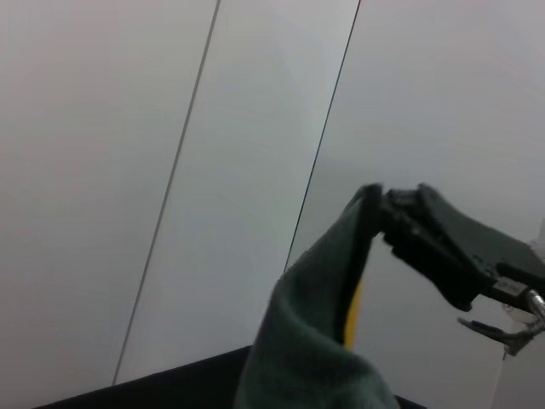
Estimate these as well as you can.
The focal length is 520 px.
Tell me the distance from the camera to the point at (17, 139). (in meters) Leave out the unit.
0.435
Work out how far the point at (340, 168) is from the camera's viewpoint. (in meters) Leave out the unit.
0.913
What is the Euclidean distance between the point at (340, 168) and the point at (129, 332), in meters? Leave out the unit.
0.477
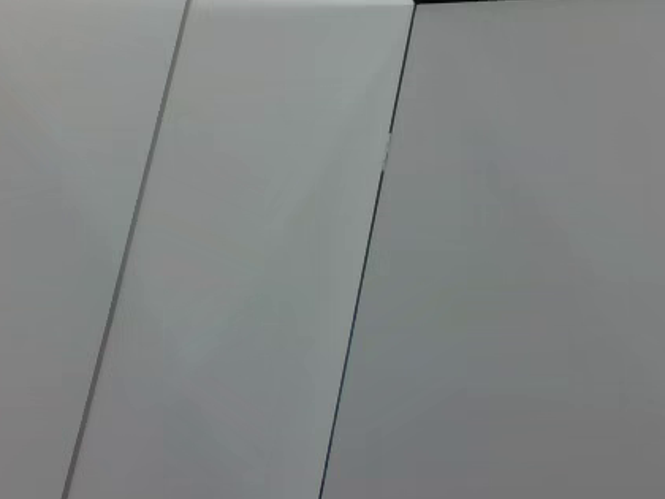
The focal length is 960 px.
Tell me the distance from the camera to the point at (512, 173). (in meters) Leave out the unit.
0.999
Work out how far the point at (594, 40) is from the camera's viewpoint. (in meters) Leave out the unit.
1.034
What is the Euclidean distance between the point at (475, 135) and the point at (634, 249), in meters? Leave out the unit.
0.198
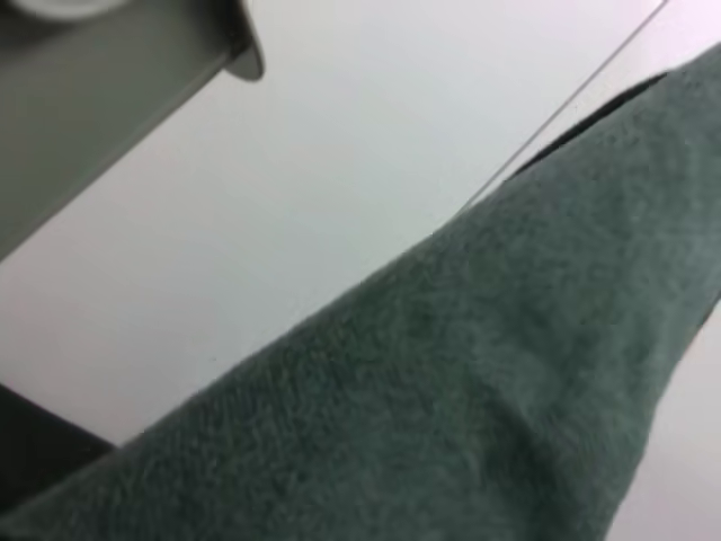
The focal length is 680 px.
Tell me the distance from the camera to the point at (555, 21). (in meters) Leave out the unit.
0.553
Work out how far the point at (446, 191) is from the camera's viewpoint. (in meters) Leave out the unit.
0.576
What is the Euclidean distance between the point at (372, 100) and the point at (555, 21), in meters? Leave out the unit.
0.179
